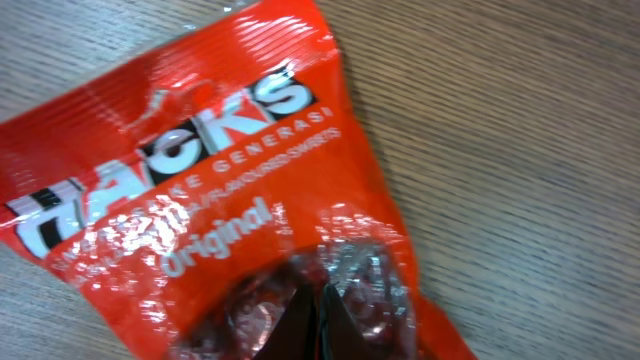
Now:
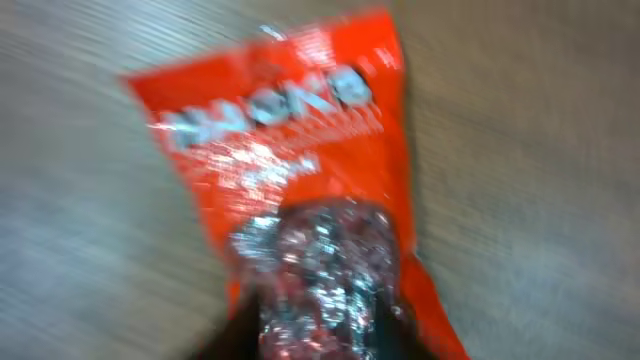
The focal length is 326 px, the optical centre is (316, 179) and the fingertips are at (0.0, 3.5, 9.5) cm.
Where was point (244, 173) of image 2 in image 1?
[159, 256]
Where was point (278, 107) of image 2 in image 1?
[184, 145]
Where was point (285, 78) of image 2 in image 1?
[187, 104]
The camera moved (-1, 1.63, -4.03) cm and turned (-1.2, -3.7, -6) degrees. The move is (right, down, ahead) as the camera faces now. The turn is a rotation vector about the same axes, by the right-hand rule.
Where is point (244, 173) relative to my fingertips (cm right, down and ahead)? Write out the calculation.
In image 1: (159, 256)
Lens distortion: small
With the camera's turn undone = (159, 256) rotated by (1.2, 3.7, 6) degrees = (178, 232)
Shift in x = 178 − 244 = -66 px
Pixels from centre = 178 − 316 = -138 px
Depth = (focal length × move right − pixels from centre × move ahead) ÷ shift = (326 × (-1) − (-138) × (-4.03)) ÷ (-66) = (-326 − 556.14) ÷ (-66) = -882.14 ÷ (-66) = 13.4 cm
Right of the camera = (x − centre x) × depth ÷ focal length = (244 − 316) × 13.4 ÷ 326 = -3.0 cm
Down from the camera = (y − centre y) × depth ÷ focal length = (173 − 179) × 13.4 ÷ 326 = -0.2 cm
From the fingertips = (right, down, depth) − fingertips = (-3.0, -0.2, 13.4) − (0.0, 3.5, 9.5) = (-3.0, -3.7, 3.9) cm
If I closed now, would that point be between the fingertips? no
